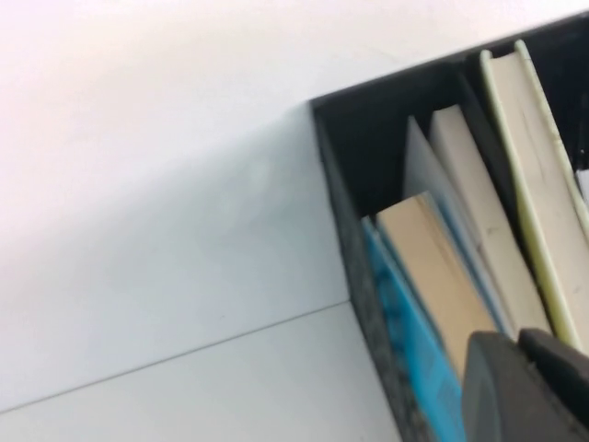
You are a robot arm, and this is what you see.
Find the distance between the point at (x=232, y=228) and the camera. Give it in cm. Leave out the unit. 40.0
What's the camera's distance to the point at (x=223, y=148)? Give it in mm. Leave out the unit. 330
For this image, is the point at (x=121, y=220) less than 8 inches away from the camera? No
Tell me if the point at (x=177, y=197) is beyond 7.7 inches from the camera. Yes
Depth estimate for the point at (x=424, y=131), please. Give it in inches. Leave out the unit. 14.1
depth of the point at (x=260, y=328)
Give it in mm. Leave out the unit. 567
